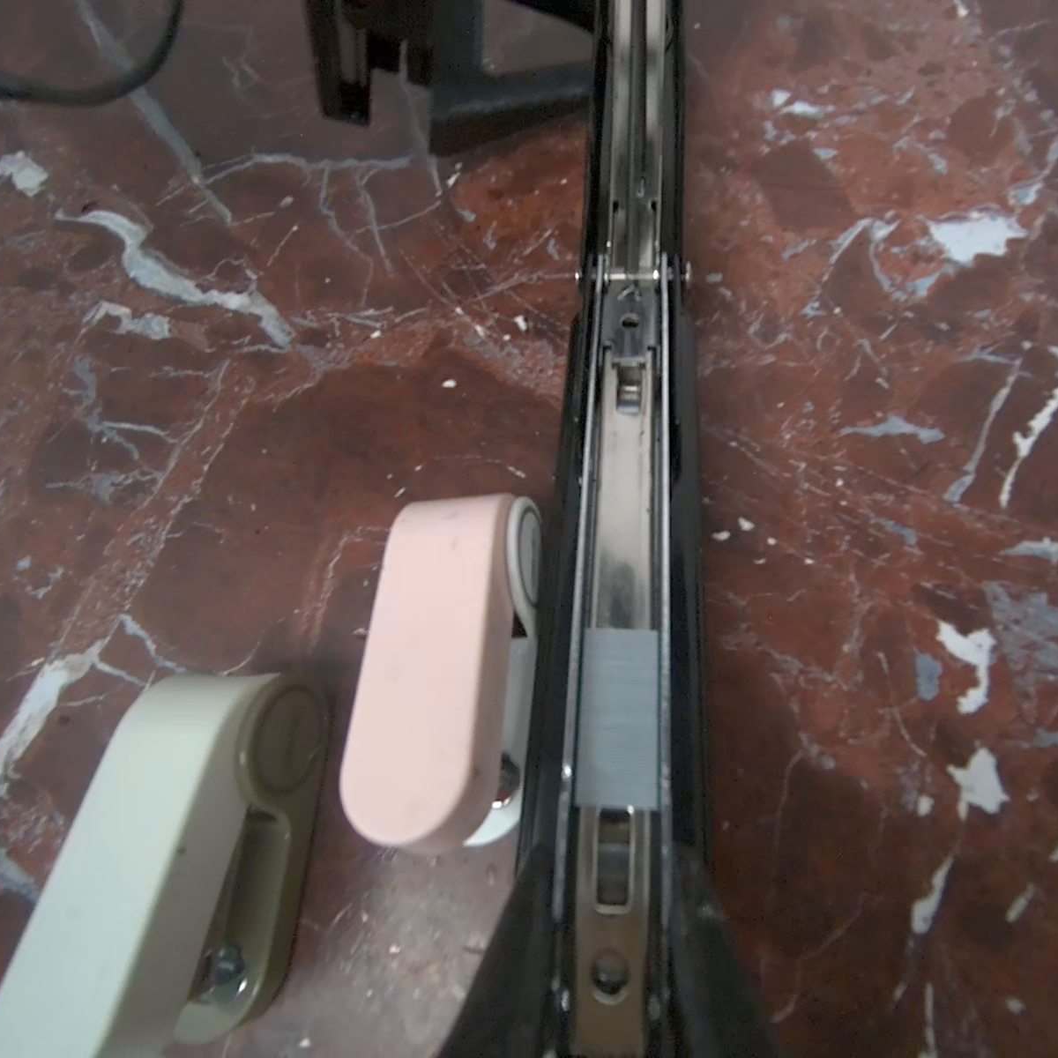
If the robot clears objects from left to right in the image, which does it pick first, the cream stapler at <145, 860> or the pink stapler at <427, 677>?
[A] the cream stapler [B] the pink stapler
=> A
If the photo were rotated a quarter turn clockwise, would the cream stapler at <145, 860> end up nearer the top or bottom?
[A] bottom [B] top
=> B
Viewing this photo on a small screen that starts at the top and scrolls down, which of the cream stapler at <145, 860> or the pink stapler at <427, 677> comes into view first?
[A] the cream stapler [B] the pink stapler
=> B
